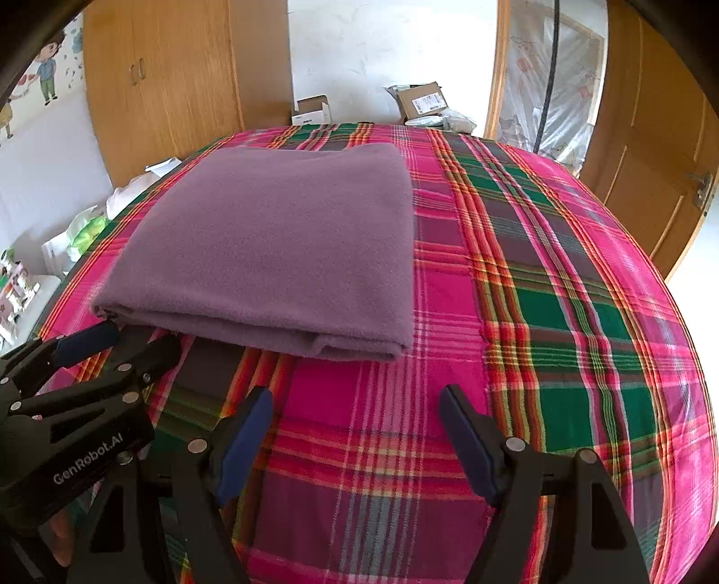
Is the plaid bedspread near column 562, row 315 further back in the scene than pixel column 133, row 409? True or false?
True

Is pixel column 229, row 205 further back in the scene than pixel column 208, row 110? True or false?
False

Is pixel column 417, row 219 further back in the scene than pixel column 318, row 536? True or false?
True

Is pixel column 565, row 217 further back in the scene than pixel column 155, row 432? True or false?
True

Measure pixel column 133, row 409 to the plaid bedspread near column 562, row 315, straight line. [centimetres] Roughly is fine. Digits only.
24

